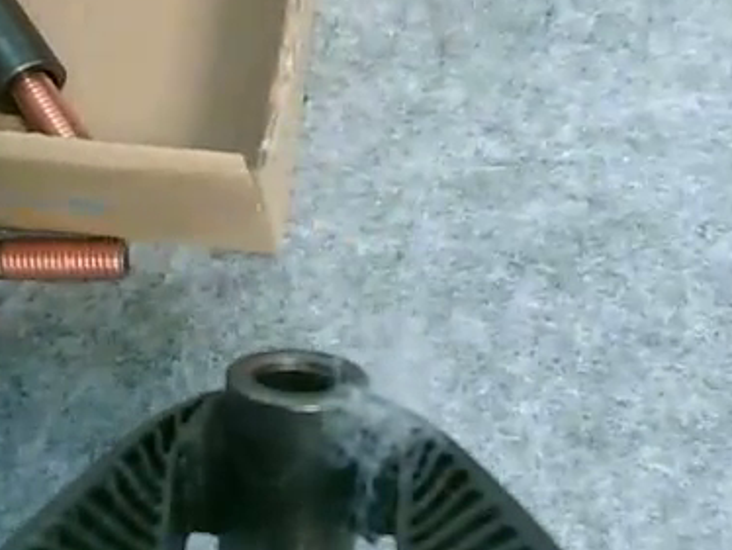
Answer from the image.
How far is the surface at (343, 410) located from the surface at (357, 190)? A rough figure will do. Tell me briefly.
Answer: The distance is about 11 cm.
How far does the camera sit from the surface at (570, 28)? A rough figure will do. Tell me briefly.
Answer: Maybe 22 cm.
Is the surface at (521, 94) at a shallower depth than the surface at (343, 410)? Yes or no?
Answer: no
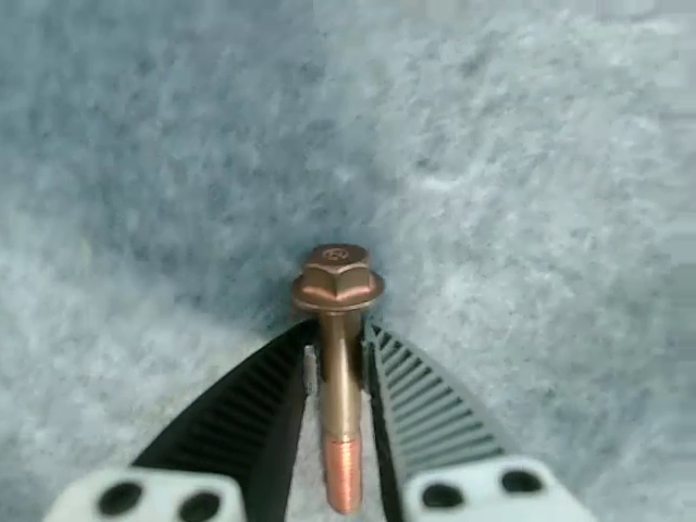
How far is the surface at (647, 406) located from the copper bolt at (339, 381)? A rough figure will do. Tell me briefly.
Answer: The distance is about 10 cm.
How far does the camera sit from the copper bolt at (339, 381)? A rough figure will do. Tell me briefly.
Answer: Maybe 12 cm.
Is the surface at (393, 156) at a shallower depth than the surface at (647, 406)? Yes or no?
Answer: yes
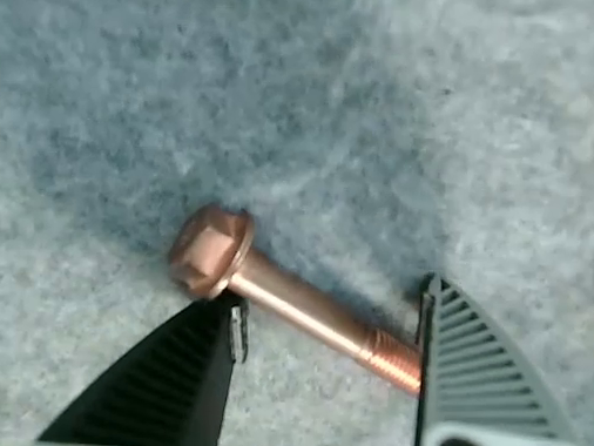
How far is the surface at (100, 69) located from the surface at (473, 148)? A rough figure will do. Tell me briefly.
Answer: The distance is about 8 cm.
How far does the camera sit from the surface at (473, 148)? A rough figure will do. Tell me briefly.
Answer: Maybe 11 cm.
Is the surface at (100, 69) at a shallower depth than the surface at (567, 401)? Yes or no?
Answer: yes
